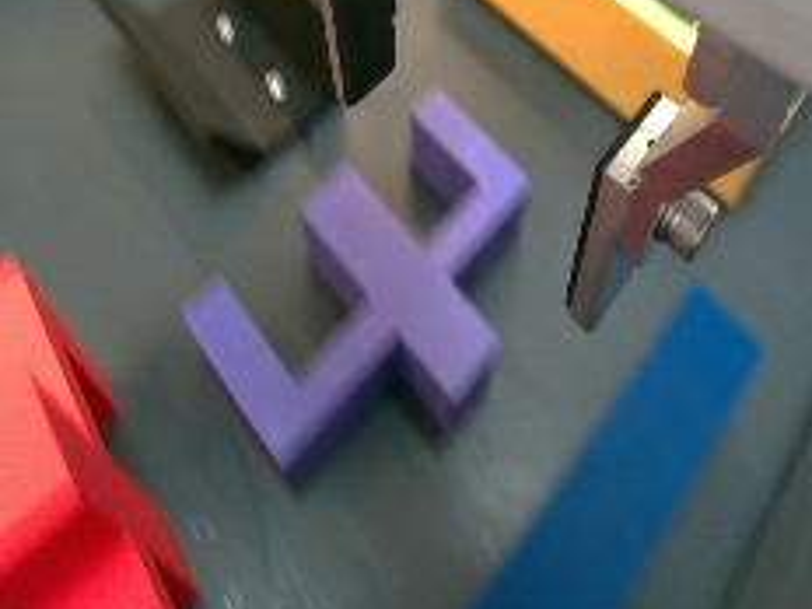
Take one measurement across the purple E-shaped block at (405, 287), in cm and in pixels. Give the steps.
Physical span ≈ 15.3 cm
Endpoints: (252, 421), (527, 182)
Span in the image = √((527 − 252)² + (421 − 182)²) = 364 px
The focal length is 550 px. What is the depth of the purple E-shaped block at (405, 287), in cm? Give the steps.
Distance = focal length × physical span ÷ span in the image = 550 × 15.3 ÷ 364 = 23.1 cm
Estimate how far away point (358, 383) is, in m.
0.228
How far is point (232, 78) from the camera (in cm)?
32.3
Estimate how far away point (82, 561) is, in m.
0.148
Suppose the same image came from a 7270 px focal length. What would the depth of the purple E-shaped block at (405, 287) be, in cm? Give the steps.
Distance = focal length × physical span ÷ span in the image = 7270 × 15.3 ÷ 364 = 305.6 cm
